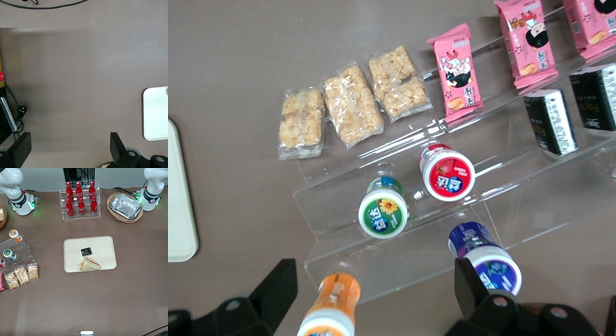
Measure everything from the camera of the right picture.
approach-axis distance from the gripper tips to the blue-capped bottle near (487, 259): 8.3 centimetres
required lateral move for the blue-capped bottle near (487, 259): Right
